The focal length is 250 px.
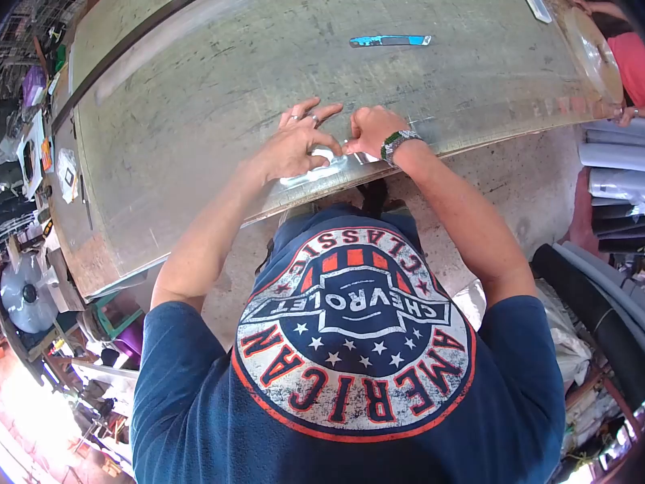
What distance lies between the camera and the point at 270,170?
34.1cm

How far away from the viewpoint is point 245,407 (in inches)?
5.78

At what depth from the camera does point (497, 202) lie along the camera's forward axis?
1.214 m

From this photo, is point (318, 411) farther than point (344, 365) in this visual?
No

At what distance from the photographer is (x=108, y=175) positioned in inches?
16.97

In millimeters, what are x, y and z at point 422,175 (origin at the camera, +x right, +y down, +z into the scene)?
(130, -85, 296)

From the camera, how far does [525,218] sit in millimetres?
1180

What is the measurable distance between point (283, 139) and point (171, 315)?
0.934 feet

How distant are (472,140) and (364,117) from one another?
0.248m

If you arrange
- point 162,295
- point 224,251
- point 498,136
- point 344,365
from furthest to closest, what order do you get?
point 498,136
point 224,251
point 162,295
point 344,365

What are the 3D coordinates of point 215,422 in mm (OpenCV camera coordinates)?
(-81, 139, 139)

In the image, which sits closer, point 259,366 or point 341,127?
point 259,366

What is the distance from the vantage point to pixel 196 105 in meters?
0.392

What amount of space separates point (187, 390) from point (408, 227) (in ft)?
1.621

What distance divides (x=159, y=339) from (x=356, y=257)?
24.3 cm

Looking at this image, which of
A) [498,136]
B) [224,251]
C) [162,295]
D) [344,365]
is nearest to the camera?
[344,365]

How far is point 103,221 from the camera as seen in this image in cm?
46.7

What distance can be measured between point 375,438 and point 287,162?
0.346 m

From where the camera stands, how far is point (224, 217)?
317 millimetres

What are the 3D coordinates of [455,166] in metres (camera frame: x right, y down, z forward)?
(0.733, -0.412, 1.178)

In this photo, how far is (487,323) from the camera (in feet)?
0.783

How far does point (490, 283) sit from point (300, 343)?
0.836 feet

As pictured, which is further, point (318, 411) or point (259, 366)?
point (259, 366)
